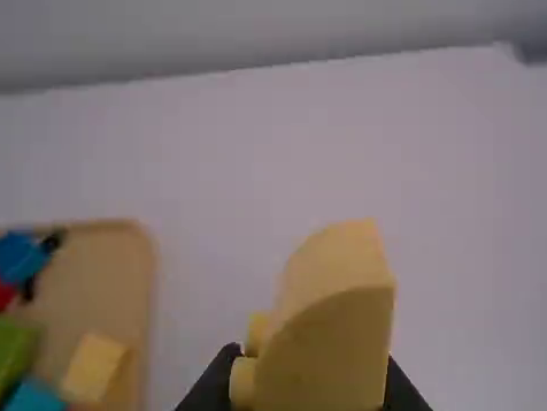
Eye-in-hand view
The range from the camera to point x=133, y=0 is 39 centimeters.
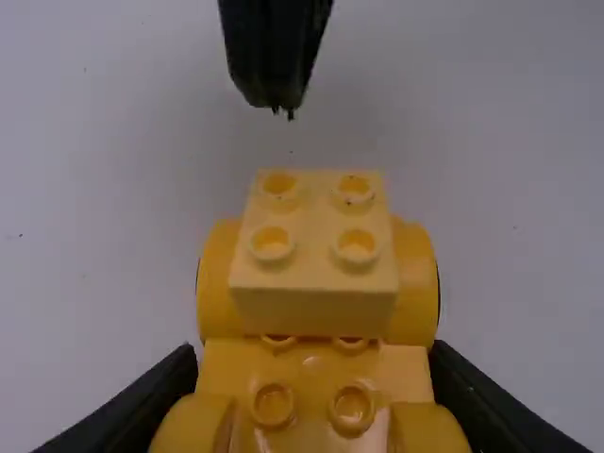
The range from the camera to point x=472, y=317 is 11 centimeters.
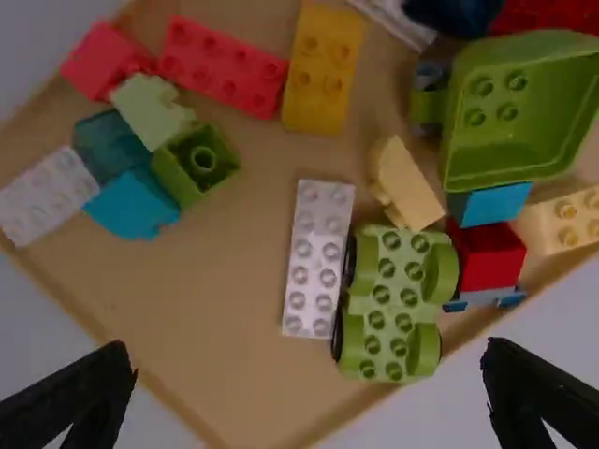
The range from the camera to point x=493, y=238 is 20 centimeters.
